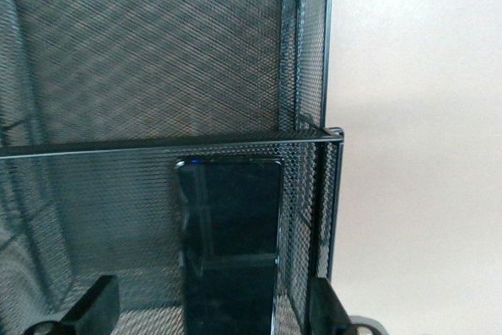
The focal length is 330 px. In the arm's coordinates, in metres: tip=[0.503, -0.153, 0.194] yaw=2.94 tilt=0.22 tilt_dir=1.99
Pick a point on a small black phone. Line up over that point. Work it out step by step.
Small black phone: pixel (230, 197)
Spot straight below the gripper: (210, 226)
Gap right in the picture ~ 0.015 m
Gap up in the picture ~ 0.021 m
Picture right, in the arm's axes = (cos(yaw), sin(yaw)) = (cos(2.94), sin(2.94)) = (-0.980, 0.200)
Picture up, in the arm's axes = (-sin(yaw), cos(yaw)) = (-0.200, -0.980)
Move = gap right * picture right + gap up * picture up = 0.015 * (-0.980, 0.200) + 0.021 * (-0.200, -0.980) = (-0.019, -0.018) m
New position = tip + move = (0.503, -0.153) + (-0.019, -0.018) = (0.484, -0.171) m
Length of the move = sqrt((-0.019)**2 + (-0.018)**2) = 0.026 m
Lined up already (within 0.02 m)? 0.026 >= 0.02, so no
